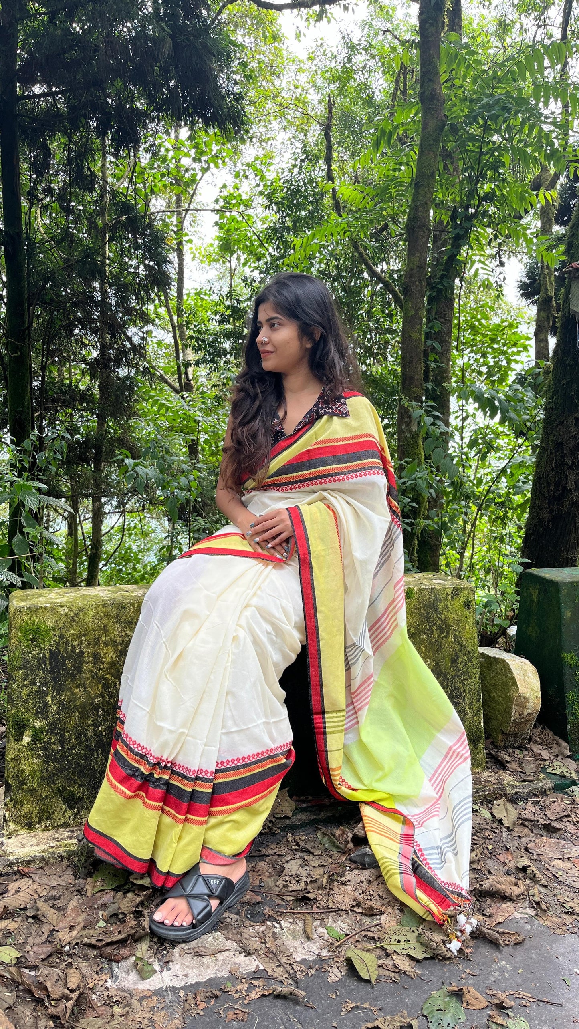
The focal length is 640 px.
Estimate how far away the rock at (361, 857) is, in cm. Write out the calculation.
Opposite edges: (346, 858), (376, 858)
Real size ≈ 8.4 cm
Apparent size = 376 − 346 = 30 px
Depth = focal length × real size / apparent size = 640 × 8.4 / 30 = 179.2 cm
